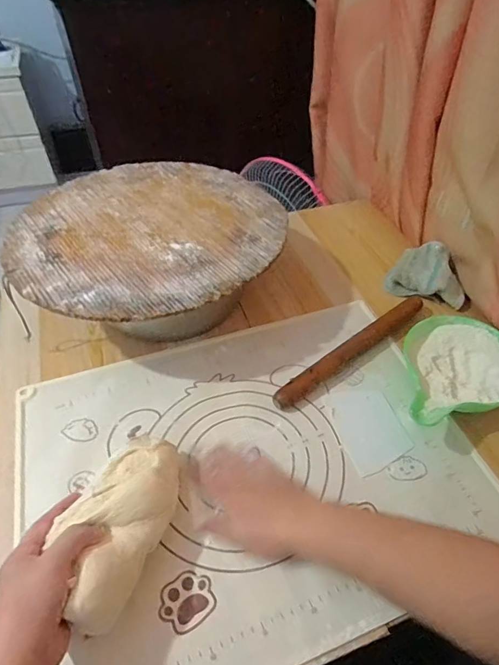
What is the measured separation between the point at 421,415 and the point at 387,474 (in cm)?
7.8

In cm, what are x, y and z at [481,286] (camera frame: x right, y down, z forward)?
(36.2, -7.0, 64.2)

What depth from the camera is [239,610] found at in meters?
0.38

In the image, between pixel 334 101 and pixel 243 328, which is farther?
pixel 334 101

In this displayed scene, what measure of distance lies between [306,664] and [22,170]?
1.99 m

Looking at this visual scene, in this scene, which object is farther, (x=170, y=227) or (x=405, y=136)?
(x=405, y=136)

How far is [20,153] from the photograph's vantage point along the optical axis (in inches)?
70.55

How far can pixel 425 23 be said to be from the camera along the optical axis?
589 mm

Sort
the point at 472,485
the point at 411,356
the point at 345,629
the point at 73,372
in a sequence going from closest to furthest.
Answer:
the point at 345,629 → the point at 472,485 → the point at 411,356 → the point at 73,372

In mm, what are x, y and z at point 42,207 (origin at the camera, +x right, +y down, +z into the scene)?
(-287, -172, 641)

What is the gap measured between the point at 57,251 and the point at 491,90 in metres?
0.56

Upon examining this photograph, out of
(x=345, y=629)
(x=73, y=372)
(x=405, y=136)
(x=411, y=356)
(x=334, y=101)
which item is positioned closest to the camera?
(x=345, y=629)

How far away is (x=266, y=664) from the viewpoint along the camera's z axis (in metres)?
0.35

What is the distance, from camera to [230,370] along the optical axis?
22.86 inches

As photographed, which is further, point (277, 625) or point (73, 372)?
point (73, 372)

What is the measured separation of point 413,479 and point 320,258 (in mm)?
424

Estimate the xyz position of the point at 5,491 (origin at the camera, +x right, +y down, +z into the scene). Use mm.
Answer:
(-263, 175, 476)

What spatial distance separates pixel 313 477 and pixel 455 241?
450 millimetres

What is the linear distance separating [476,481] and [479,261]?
0.34 metres

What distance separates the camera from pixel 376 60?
0.73 metres

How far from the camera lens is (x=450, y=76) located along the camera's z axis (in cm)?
57.7

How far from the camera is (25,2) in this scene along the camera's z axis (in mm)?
1772

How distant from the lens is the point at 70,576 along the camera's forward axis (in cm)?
33.3
